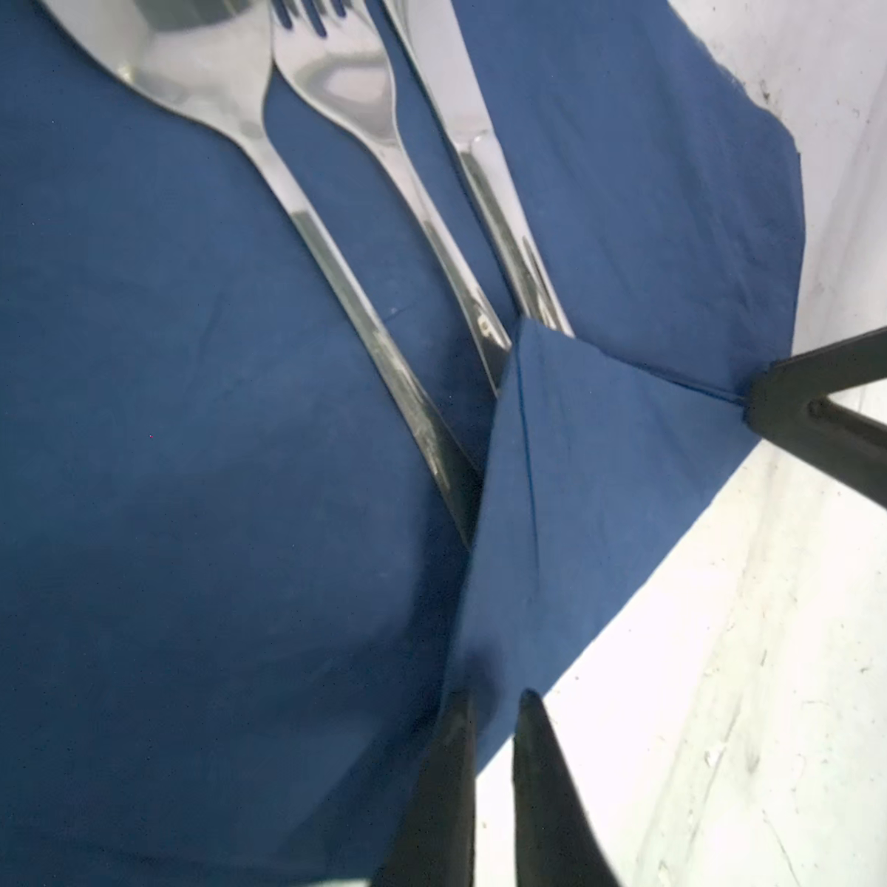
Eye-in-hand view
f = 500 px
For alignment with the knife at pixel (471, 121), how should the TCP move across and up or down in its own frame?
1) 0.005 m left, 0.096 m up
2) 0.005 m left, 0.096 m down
1
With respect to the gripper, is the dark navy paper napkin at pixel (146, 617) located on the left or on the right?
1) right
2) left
2
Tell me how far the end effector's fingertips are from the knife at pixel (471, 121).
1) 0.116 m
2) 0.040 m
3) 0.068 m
1
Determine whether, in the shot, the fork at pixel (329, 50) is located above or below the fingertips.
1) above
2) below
1
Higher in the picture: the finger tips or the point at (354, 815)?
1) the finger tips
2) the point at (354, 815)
1
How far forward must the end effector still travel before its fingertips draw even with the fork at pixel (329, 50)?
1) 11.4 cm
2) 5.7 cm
2
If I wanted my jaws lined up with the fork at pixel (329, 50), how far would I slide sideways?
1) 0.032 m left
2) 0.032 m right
1
